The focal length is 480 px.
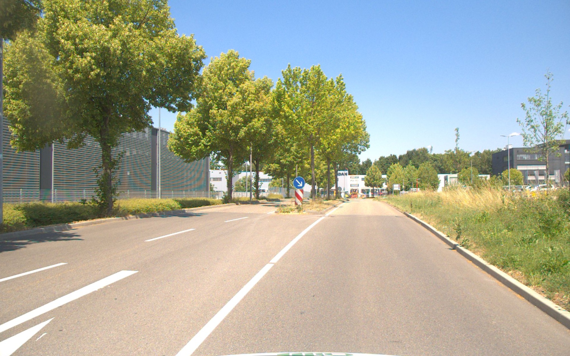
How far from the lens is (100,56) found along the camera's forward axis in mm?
14886

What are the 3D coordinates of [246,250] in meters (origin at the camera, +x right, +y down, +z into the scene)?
(-0.90, 1.48, 9.92)

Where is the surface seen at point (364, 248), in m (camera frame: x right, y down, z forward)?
(1.71, 1.60, 10.93)

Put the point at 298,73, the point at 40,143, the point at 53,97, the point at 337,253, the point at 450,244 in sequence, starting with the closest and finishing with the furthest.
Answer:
1. the point at 337,253
2. the point at 450,244
3. the point at 53,97
4. the point at 40,143
5. the point at 298,73

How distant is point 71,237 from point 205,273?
5980 mm

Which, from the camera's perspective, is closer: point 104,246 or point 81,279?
point 81,279

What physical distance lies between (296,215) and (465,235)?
1125 cm

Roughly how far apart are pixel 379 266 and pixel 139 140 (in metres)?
40.3

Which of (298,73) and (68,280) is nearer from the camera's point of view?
(68,280)

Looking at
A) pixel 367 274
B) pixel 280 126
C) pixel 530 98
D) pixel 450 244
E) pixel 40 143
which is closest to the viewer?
pixel 367 274

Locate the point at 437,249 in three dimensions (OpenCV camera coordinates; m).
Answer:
(3.44, 1.66, 11.16)

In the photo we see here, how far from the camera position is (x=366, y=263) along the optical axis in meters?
8.92

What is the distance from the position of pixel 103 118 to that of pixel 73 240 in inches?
309

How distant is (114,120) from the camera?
19498 millimetres

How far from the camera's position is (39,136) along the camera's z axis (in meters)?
16.6

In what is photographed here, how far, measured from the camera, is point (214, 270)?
25.4ft

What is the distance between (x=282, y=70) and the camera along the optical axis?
95.7ft

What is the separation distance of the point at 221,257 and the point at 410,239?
600cm

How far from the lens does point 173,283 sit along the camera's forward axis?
6668 mm

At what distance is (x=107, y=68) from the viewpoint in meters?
16.7

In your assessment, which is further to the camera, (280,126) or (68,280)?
(280,126)

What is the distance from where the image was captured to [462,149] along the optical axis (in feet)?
104

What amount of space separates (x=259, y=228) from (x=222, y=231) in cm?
147
